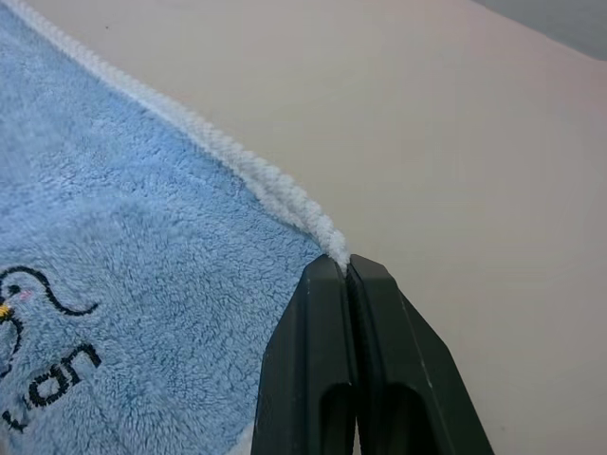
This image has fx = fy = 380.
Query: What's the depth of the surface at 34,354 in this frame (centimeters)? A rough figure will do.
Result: 10 cm
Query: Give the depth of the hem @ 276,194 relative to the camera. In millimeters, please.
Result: 106 mm
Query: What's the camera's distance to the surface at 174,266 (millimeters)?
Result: 106 mm
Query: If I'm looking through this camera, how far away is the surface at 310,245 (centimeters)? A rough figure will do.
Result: 10 cm
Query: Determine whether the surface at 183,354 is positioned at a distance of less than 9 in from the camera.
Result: yes
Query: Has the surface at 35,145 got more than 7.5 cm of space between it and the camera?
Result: yes
